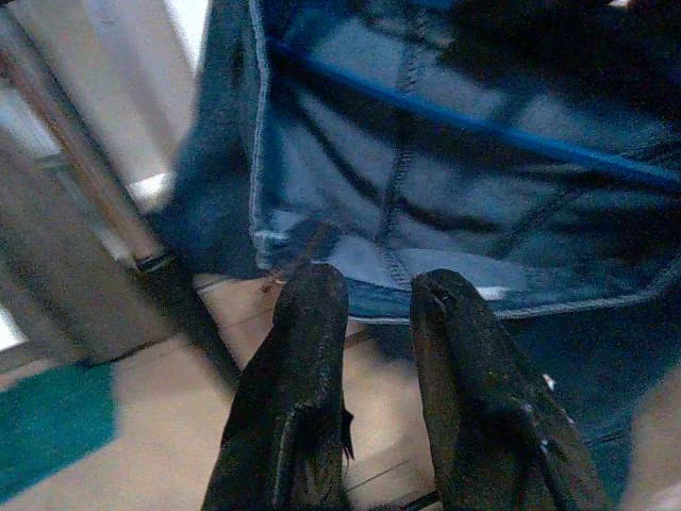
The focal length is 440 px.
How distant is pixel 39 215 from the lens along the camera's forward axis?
843 mm

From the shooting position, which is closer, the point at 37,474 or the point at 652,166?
the point at 652,166

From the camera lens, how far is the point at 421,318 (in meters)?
0.088

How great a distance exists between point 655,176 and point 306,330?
18.3cm

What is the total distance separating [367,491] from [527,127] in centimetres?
82.0

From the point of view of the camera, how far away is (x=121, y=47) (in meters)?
0.878

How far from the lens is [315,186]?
0.268m

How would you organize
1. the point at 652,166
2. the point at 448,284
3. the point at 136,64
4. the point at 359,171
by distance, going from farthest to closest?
the point at 136,64
the point at 359,171
the point at 652,166
the point at 448,284

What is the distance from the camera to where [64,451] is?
3.098ft

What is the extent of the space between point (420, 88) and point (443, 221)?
0.076m

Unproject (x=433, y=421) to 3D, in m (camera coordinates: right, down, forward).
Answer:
(0.016, 0.030, 0.078)

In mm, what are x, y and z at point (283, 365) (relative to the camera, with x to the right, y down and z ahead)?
(-9, 17, 66)

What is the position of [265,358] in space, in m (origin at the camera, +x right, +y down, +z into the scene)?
(-0.013, 0.017, 0.070)

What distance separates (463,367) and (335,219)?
21.3 centimetres

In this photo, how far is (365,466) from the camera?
0.854 m

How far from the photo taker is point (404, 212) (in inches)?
10.14

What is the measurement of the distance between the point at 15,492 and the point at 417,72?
3.818 ft

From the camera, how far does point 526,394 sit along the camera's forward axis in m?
0.060

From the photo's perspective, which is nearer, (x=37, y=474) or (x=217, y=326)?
(x=217, y=326)

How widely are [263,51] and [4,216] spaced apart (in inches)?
35.38

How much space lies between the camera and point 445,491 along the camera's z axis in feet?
0.243

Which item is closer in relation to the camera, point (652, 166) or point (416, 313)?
point (416, 313)

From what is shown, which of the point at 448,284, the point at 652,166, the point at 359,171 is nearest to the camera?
the point at 448,284
